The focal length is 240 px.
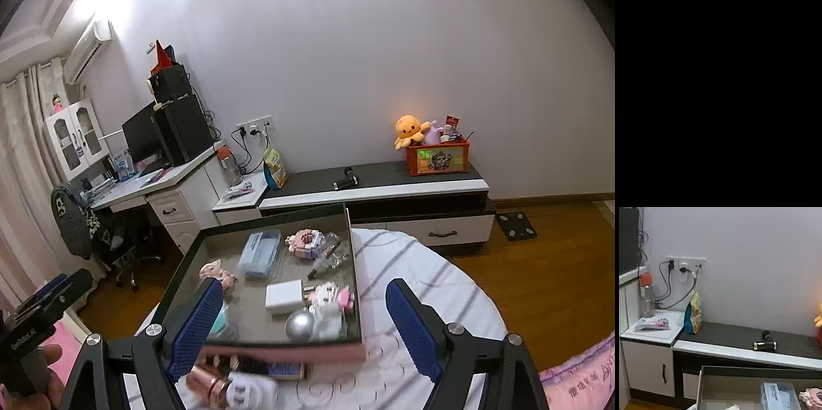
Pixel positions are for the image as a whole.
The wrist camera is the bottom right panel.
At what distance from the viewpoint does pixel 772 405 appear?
33.6cm

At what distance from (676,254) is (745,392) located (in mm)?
1160

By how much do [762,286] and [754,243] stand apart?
0.851ft

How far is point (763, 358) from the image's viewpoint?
3.667 ft

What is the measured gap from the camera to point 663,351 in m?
1.18

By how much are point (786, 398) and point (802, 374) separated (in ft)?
0.22

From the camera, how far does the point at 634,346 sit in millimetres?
1194

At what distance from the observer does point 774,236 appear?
1284mm

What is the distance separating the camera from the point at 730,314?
4.818 feet

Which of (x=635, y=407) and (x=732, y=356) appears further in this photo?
(x=635, y=407)

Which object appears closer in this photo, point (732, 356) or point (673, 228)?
point (732, 356)

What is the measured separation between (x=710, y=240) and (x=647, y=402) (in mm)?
1034

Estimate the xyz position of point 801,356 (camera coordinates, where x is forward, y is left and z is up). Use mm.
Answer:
(1165, -423, -242)

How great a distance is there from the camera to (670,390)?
1.27 metres

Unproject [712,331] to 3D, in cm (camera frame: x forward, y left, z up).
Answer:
(137.0, 4.8, -13.4)

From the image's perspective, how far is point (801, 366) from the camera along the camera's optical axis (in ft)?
3.53

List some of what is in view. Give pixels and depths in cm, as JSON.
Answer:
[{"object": "blue box", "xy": [779, 409], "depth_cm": 32.9}, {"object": "low black-and-white cabinet", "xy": [780, 352], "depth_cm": 119.6}]

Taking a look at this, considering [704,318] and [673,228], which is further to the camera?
[704,318]
